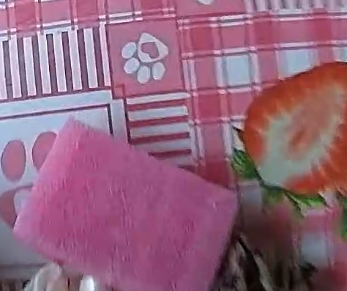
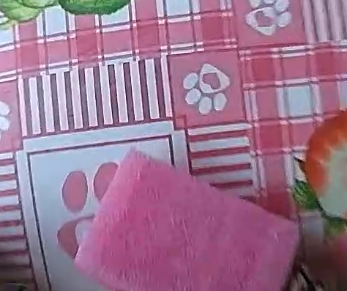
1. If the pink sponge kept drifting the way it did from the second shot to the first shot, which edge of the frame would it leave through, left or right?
left
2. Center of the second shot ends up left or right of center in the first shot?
left
